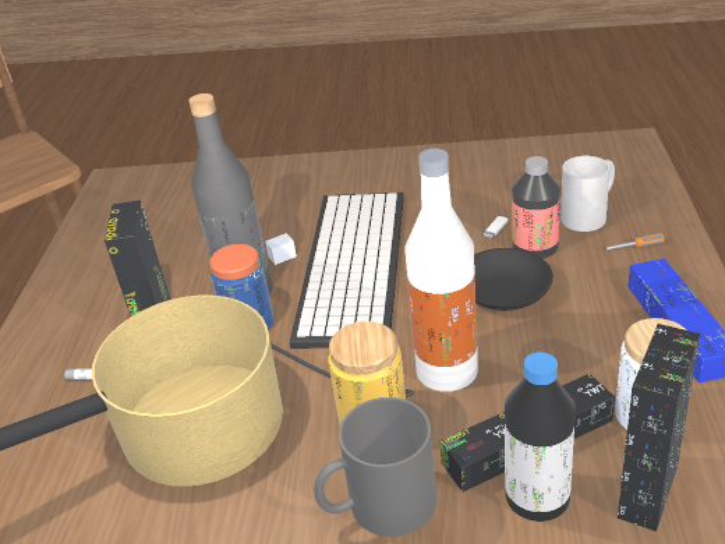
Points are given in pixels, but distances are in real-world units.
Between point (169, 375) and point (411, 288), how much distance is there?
348mm

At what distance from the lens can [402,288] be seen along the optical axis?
47.09 inches

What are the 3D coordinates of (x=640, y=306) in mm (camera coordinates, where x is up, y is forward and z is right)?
(-44, 1113, 362)

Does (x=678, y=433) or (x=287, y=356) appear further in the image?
(x=287, y=356)

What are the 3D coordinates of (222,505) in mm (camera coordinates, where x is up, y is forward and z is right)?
(-252, 925, -152)

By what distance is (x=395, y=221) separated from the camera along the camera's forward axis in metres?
1.308

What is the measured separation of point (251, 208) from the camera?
1132 mm

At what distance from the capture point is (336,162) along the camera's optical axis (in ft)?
4.926

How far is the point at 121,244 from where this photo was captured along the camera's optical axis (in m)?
1.044

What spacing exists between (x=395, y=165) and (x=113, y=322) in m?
0.551

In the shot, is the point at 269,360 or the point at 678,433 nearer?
the point at 678,433

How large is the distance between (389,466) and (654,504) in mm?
258

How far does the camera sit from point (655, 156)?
140.4cm

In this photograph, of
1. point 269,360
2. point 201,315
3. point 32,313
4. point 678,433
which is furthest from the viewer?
point 32,313

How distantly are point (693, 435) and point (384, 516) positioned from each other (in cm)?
35.5

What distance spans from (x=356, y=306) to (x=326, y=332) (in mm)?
63

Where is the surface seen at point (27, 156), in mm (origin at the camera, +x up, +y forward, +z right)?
(358, 2654, -1044)

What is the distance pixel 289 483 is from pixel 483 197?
0.612m

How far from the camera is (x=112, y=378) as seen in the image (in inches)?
39.44

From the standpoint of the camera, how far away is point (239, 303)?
1.020 meters

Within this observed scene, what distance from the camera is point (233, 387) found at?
106.6 cm

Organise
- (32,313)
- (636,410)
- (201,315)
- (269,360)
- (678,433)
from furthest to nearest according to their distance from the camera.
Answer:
(32,313) → (201,315) → (269,360) → (678,433) → (636,410)
